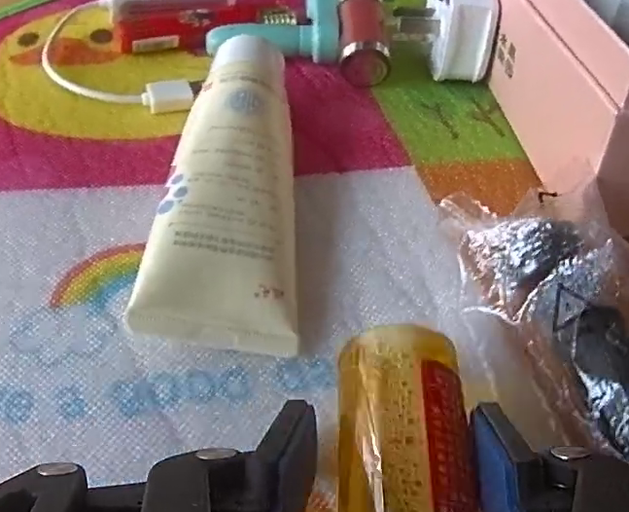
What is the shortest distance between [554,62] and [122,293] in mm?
161

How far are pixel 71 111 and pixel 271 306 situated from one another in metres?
0.129

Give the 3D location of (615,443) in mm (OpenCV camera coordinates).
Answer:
(67, 42, 150)

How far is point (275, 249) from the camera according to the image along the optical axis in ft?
0.675

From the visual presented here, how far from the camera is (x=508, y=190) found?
0.251 metres

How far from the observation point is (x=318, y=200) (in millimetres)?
240

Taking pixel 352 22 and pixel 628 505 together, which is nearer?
pixel 628 505

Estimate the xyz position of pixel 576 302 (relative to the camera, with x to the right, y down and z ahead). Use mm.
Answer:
(64, 12, 171)

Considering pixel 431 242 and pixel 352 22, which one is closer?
pixel 431 242

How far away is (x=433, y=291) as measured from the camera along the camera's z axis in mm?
213

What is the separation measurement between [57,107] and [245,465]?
20.5 cm

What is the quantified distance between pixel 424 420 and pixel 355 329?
6.3cm

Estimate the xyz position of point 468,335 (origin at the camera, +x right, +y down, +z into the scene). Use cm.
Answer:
(4.3, 2.2, 20.0)

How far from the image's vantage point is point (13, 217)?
217 mm

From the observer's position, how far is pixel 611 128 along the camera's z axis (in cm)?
20.3

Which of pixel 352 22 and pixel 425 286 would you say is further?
pixel 352 22

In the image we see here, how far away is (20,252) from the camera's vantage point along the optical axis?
0.206m

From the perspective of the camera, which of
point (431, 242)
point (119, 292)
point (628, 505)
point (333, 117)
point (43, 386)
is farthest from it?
point (333, 117)

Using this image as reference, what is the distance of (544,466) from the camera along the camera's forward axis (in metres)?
0.104

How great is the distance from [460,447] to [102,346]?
0.322 ft

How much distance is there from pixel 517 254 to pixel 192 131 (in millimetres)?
110

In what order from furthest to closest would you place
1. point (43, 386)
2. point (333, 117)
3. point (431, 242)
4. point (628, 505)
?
1. point (333, 117)
2. point (431, 242)
3. point (43, 386)
4. point (628, 505)

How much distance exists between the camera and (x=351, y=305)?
8.11 inches
